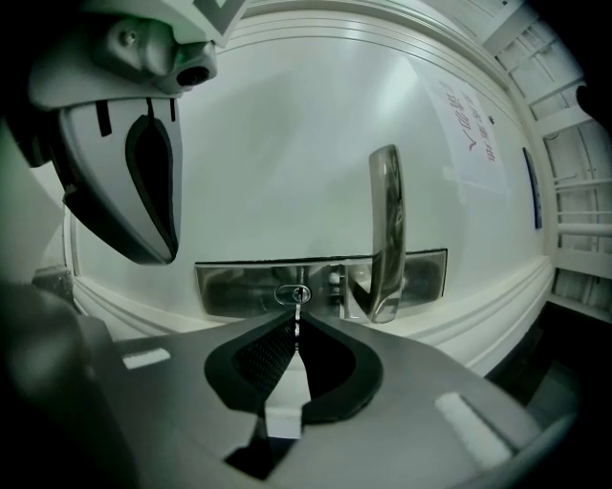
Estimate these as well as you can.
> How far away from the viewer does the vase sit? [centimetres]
I can't find the vase in this picture.
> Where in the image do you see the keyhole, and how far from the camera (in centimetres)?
<296, 294>, 14.9 cm
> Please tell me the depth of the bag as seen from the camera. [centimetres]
I can't spot any bag.
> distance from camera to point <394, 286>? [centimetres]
8.9 cm.
